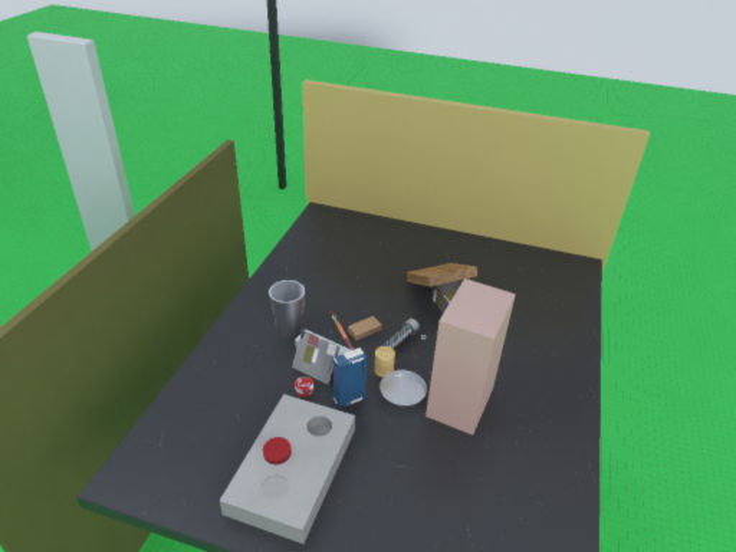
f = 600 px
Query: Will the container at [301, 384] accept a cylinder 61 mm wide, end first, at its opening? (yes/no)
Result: no
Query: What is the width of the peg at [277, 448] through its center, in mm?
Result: 44 mm
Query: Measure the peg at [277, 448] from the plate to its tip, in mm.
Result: 11 mm
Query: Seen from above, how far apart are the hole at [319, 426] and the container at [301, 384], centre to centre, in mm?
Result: 115 mm
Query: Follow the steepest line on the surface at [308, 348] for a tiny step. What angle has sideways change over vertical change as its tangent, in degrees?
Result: 29°
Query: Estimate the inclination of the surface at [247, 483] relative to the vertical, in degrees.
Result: 90°
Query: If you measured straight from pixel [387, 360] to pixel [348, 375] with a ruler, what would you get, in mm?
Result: 103 mm
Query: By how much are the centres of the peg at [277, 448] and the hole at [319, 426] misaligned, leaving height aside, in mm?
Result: 82 mm
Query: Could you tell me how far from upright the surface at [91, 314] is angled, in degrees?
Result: 0°
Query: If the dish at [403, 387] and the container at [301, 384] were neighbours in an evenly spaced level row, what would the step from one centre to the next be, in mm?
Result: 178 mm
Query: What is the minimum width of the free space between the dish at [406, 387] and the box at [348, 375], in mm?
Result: 29 mm
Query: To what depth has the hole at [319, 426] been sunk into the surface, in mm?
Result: 24 mm
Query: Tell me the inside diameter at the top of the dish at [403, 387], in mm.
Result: 81 mm
